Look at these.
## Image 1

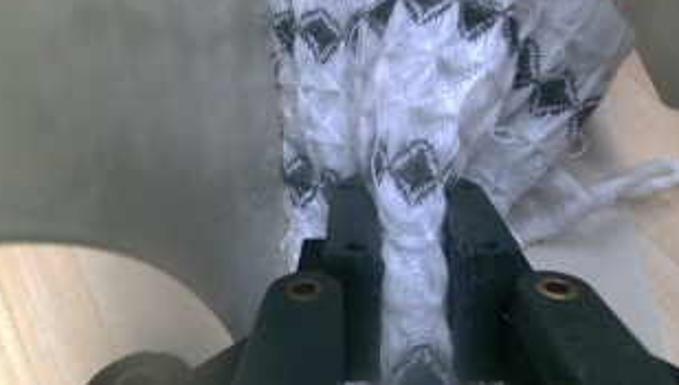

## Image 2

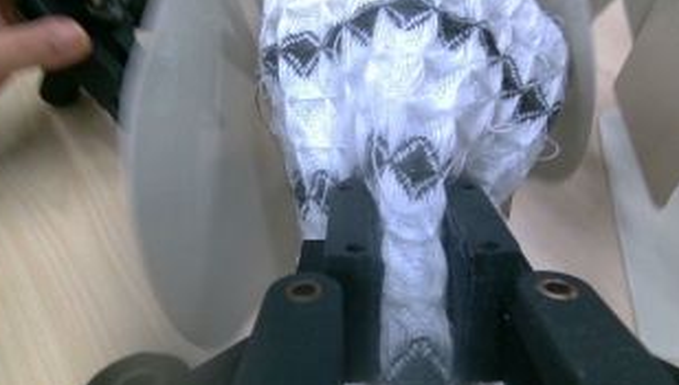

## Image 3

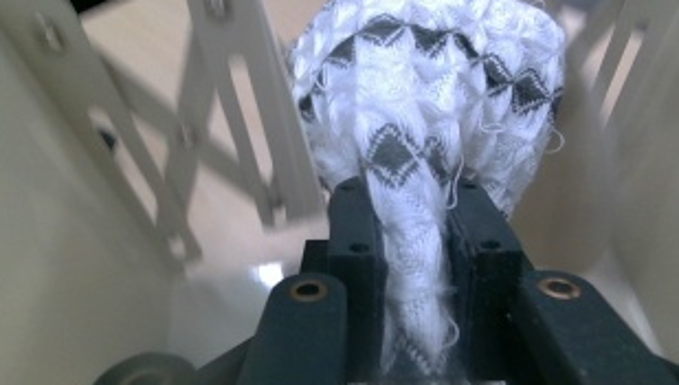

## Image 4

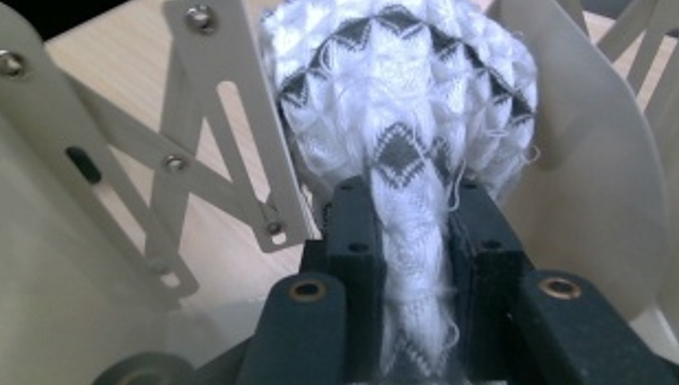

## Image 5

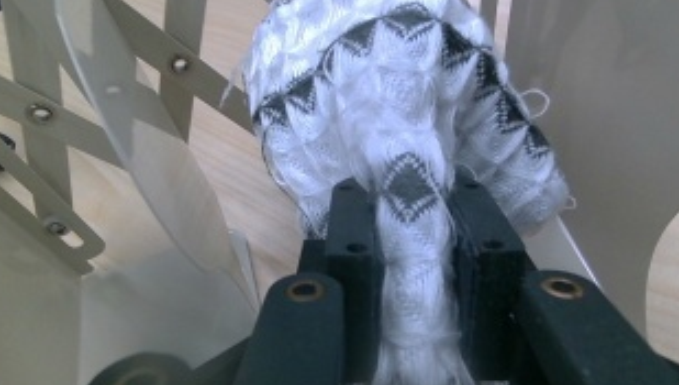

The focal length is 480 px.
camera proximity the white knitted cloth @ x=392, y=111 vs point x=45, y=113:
The white knitted cloth @ x=392, y=111
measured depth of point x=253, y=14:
385 mm
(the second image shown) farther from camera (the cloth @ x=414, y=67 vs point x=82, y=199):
Point x=82, y=199
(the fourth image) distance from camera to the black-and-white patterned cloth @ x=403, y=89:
100 mm
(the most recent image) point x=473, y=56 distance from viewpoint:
111 mm
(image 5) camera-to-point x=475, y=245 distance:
76 mm
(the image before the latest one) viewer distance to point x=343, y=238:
80 mm
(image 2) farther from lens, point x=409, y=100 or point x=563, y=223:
Point x=563, y=223
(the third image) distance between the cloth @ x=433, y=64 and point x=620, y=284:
205 mm
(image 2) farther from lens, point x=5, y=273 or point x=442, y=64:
Point x=5, y=273
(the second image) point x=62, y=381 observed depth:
242 mm
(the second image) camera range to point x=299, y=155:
104 mm
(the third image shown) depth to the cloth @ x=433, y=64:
105 mm
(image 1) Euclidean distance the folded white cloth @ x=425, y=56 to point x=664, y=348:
87 mm
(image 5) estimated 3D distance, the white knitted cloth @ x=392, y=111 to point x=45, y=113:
149 mm
